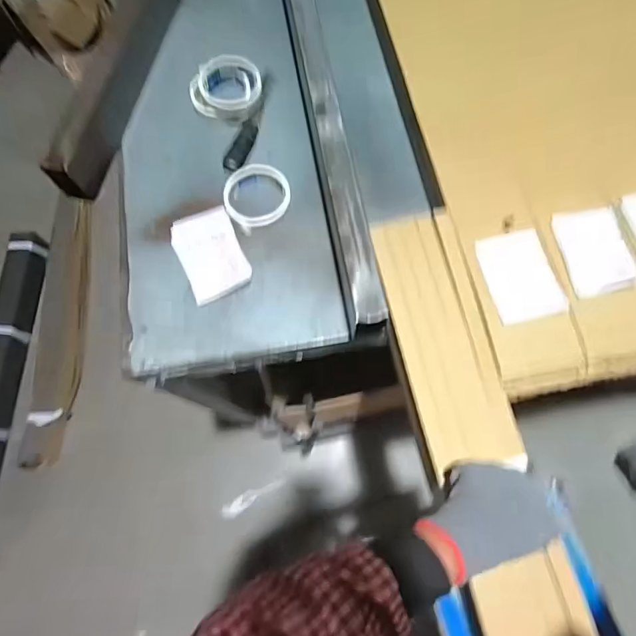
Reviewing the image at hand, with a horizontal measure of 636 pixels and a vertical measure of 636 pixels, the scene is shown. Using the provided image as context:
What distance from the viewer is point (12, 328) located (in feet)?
4.606

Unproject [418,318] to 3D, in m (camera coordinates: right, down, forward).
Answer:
(0.117, 0.001, 0.506)

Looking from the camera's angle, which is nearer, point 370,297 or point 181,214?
point 370,297

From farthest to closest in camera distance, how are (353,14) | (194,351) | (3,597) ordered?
(3,597) > (353,14) > (194,351)

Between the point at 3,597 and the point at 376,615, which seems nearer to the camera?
the point at 376,615

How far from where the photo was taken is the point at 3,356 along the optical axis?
1.369 meters

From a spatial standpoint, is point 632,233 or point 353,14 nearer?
point 632,233

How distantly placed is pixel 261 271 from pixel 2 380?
1.235 meters

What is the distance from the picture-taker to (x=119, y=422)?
1.476m

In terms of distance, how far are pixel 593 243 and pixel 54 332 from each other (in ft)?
4.990

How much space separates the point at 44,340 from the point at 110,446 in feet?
1.343

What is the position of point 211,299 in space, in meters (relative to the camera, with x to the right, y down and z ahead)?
(-0.142, -0.025, 0.582)

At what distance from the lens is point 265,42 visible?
0.721 m

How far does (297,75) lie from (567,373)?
1.926ft

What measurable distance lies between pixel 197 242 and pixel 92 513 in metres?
1.257

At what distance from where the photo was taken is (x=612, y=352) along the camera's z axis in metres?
0.492

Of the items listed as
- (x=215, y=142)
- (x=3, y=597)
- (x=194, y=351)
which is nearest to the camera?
(x=194, y=351)

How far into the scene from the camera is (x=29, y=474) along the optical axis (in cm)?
127.7

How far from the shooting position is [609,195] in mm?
546

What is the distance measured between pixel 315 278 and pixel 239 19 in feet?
1.610

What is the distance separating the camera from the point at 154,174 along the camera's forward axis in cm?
62.2

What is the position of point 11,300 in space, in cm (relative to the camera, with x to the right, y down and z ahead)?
(-100.6, -5.8, 142.6)

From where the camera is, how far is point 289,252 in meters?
0.600
